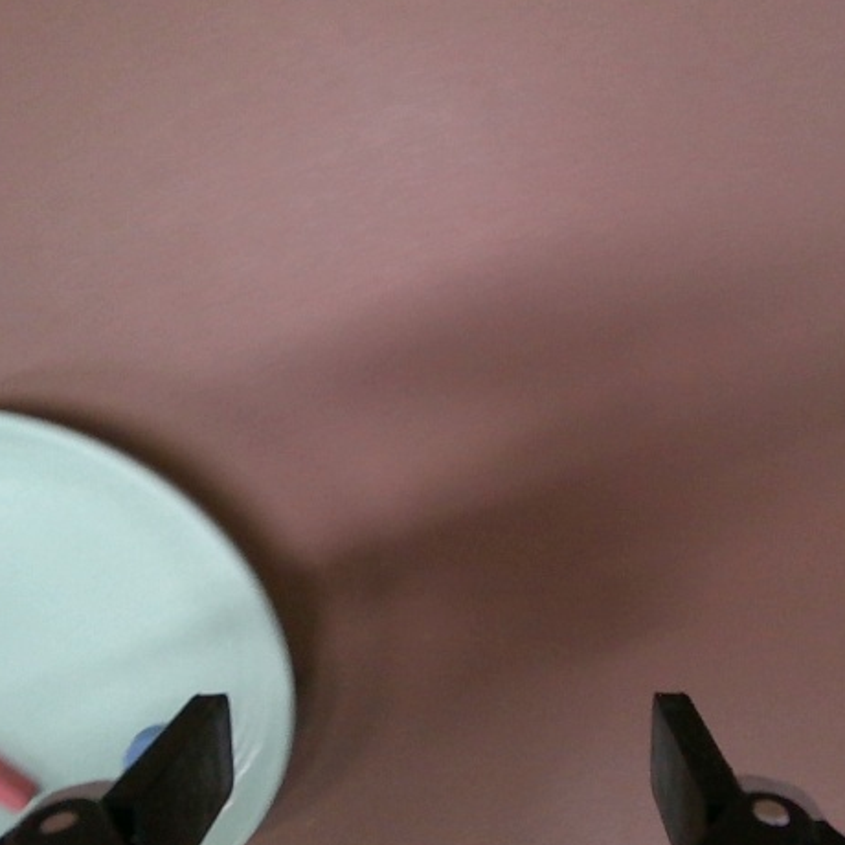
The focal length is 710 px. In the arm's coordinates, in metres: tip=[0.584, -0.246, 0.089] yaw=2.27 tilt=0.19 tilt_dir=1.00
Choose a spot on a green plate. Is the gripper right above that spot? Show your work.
Green plate: at (79, 542)
Going straight down, the gripper lands at: (444, 540)
Gap right in the picture ≈ -0.126 m
Gap up in the picture ≈ 0.008 m
Picture right, in the arm's axes = (cos(yaw), sin(yaw)) = (cos(2.27), sin(2.27)) = (-0.644, 0.765)
Picture up, in the arm's axes = (-sin(yaw), cos(yaw)) = (-0.765, -0.644)
Move = gap right × picture right + gap up × picture up = -0.126 × (-0.644, 0.765) + 0.008 × (-0.765, -0.644) = (0.075, -0.102) m
Goal = tip + move = (0.584, -0.246) + (0.075, -0.102) = (0.659, -0.348) m
Length of the move = √(0.075² + (-0.102)²) = 0.127 m
Lined up (within 0.02 m)? 0.127 ≥ 0.02, so no
